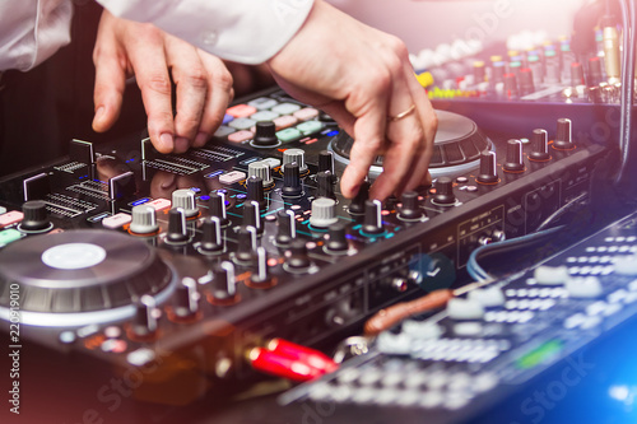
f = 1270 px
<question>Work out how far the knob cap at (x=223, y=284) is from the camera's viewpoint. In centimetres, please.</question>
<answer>69.4 cm</answer>
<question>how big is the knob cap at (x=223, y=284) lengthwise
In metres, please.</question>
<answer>0.023 m</answer>
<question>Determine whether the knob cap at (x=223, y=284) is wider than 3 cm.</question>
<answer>Nope</answer>
